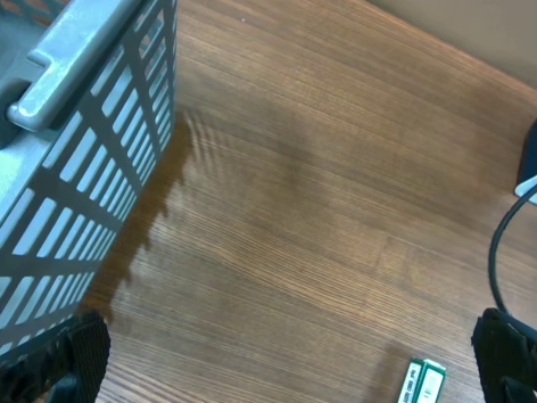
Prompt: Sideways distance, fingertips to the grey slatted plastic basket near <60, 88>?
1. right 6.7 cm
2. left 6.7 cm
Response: 2

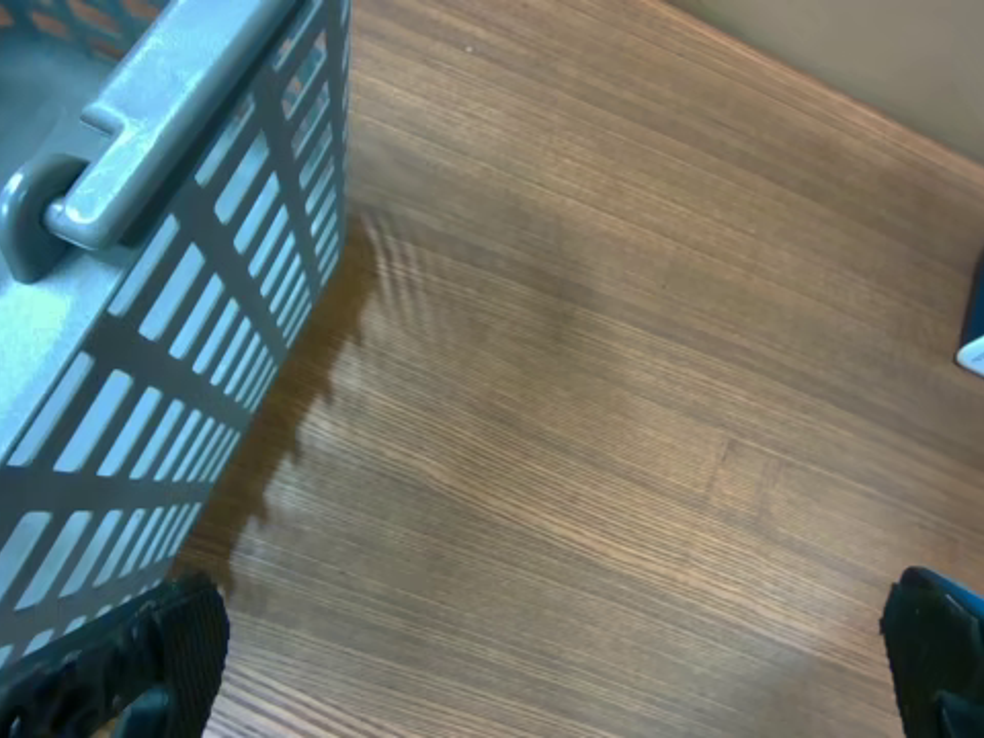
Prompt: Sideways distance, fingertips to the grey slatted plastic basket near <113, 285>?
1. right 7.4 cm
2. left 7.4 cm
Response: 2

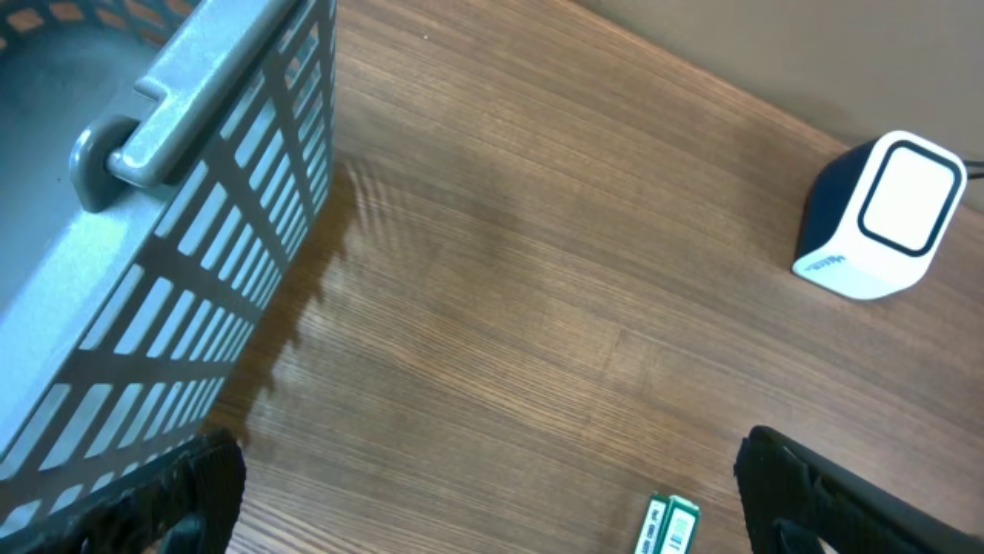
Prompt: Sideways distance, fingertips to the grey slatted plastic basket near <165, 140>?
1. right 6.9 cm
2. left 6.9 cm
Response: 2

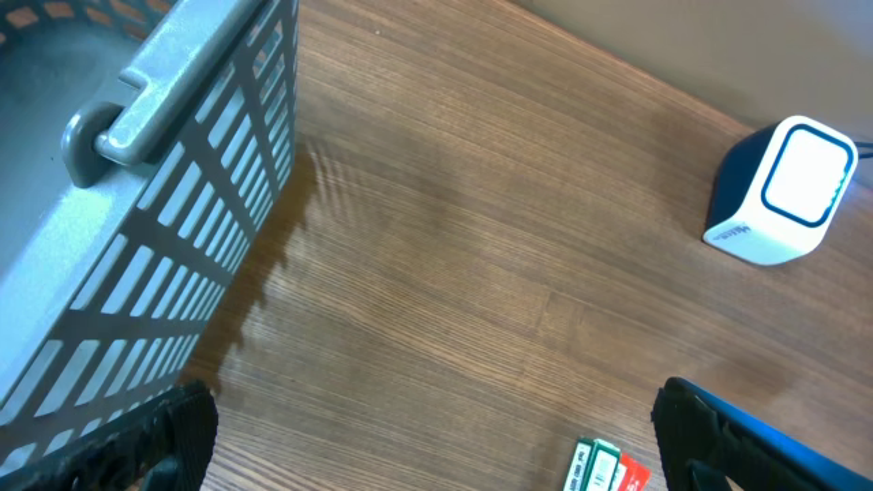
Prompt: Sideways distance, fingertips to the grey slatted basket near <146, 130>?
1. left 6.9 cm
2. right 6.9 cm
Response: 1

